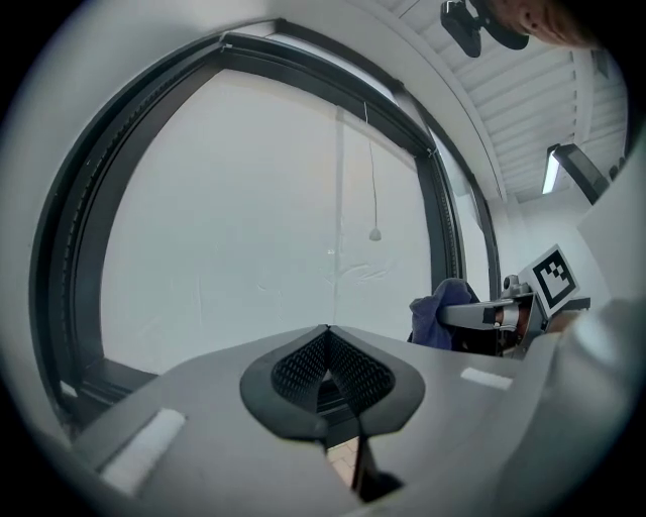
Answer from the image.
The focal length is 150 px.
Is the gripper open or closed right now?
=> Closed, fingertips together
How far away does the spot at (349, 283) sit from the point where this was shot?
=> 29.4 centimetres
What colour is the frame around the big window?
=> Dark grey or black
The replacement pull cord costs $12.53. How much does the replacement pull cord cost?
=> $12.53
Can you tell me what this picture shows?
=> A fisheye view from a gripper with black textured fingers, facing a large dark-framed window with a white covering, with a cloth and another device carrying a black-and-white square marker to the right.
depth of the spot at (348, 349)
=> 8.3 centimetres
